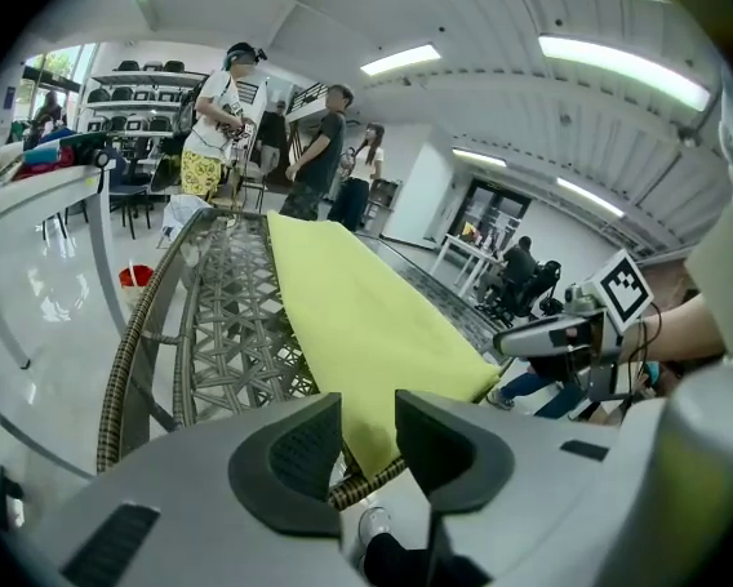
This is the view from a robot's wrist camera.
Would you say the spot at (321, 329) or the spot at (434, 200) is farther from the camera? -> spot at (434, 200)
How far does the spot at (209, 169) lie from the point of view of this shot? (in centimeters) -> 95.1
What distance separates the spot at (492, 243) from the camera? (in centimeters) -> 281.0
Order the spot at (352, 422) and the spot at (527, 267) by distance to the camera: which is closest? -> spot at (352, 422)
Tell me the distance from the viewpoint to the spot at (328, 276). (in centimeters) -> 31.1
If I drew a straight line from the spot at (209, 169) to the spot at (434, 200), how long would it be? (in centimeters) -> 462.9
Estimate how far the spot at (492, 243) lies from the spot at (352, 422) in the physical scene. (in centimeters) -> 350.0
